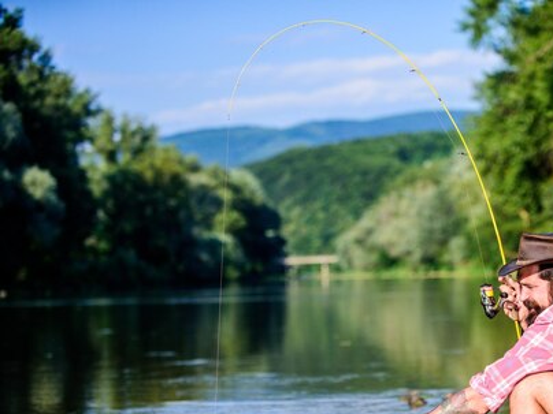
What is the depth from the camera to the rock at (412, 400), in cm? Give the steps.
Edges: (400, 399), (425, 399)
Real span across the view ≈ 24.3 cm
Span in pixels = 425 - 400 = 25 px
Focal length ≈ 1300 px
Depth = focal length * real span / span in pixels = 1300 * 24.3 / 25 = 1263.6 cm
